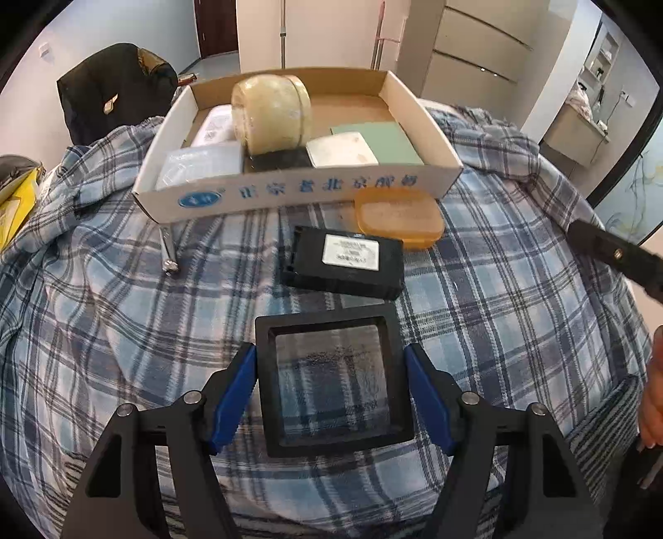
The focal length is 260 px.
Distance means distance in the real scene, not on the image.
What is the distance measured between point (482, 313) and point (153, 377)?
8.38 inches

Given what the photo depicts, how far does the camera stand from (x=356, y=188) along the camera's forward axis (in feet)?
0.56

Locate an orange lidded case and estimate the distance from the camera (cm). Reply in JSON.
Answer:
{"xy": [397, 216], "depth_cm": 16.0}

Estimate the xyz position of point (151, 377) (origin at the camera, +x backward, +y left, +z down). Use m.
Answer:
(-0.112, 0.103, 0.056)

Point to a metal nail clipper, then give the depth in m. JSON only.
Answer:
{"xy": [167, 248], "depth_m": 0.152}

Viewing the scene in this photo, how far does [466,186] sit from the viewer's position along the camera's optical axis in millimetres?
209

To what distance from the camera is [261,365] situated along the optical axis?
0.339 feet

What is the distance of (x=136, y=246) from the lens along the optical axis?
154 millimetres

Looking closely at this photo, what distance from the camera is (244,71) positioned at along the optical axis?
1.07 m

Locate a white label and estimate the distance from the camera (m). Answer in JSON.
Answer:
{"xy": [352, 252], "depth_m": 0.144}

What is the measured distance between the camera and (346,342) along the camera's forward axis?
0.14 meters

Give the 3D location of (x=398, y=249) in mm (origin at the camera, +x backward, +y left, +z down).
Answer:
(-148, -40, -18)

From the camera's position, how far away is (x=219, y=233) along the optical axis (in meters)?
0.16

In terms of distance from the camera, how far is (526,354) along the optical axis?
0.461ft

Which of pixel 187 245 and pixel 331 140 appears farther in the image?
pixel 331 140

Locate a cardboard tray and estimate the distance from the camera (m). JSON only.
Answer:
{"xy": [289, 191], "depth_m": 0.162}

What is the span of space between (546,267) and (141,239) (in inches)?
13.93

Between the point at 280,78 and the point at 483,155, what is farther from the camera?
the point at 483,155

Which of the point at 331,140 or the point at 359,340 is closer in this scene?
the point at 359,340

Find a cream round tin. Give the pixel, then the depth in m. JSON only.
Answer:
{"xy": [269, 111], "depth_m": 0.140}

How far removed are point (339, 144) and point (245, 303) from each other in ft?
0.44

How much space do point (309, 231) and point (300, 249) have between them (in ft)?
0.04
